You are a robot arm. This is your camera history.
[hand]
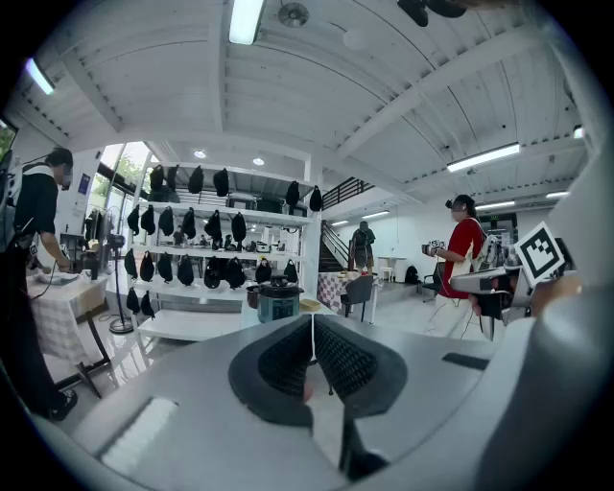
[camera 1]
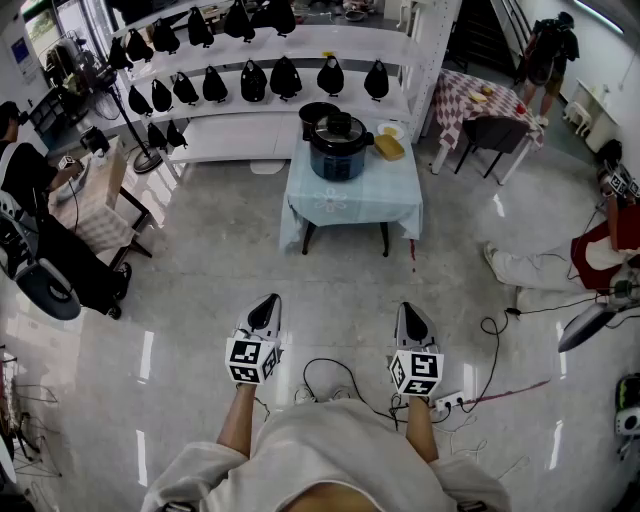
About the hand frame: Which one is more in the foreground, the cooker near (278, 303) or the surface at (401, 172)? The cooker near (278, 303)
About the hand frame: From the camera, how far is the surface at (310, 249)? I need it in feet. About 6.7 ft
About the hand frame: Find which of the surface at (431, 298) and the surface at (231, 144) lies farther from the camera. The surface at (431, 298)
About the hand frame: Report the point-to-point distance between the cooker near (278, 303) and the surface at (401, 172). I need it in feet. About 11.2 ft
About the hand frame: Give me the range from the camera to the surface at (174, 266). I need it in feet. About 3.6 ft
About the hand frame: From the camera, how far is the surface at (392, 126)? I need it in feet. About 5.0 ft
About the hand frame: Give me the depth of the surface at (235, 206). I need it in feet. About 4.7 ft
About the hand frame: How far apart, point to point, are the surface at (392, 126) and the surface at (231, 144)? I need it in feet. About 7.8 ft
